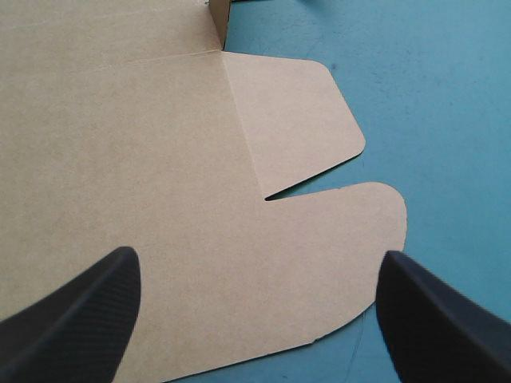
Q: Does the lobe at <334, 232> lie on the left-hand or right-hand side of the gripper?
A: Right
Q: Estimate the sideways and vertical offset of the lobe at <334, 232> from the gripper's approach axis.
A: 5.5 centimeters right, then 6.6 centimeters down
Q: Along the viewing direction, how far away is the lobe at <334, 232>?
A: About 28.1 centimeters
